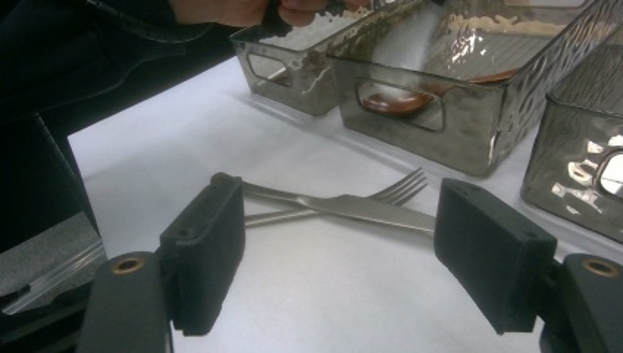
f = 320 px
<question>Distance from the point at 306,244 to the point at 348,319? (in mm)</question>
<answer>about 63 millimeters</answer>
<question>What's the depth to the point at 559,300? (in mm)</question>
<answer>about 63 millimeters</answer>
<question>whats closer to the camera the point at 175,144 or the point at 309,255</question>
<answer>the point at 309,255</answer>
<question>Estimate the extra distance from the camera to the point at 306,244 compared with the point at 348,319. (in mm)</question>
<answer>about 47 millimeters</answer>
